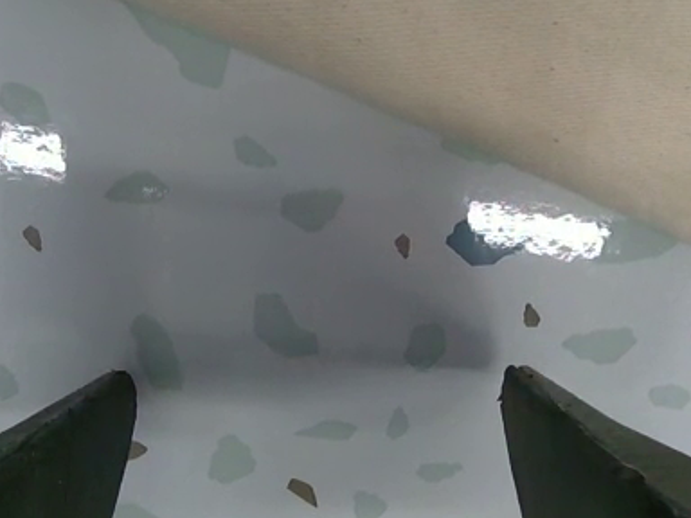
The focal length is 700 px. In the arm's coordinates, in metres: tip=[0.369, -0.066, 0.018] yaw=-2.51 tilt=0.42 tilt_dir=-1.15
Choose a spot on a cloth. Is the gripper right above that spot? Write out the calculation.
Cloth: at (659, 13)
Spot straight below the gripper: (316, 361)
Error right in the image ~ 0.064 m
Error up in the image ~ 0.072 m
Image right, in the arm's axes = (cos(yaw), sin(yaw)) = (cos(-2.51), sin(-2.51)) = (-0.807, -0.590)
Image up, in the arm's axes = (-sin(yaw), cos(yaw)) = (0.590, -0.807)
Move = error right * image right + error up * image up = 0.064 * (-0.807, -0.590) + 0.072 * (0.590, -0.807) = (-0.009, -0.096) m
New position = tip + move = (0.369, -0.066) + (-0.009, -0.096) = (0.360, -0.162) m
Distance to move = sqrt((-0.009)**2 + (-0.096)**2) = 0.096 m
Lined up (within 0.02 m)? 0.096 >= 0.02, so no
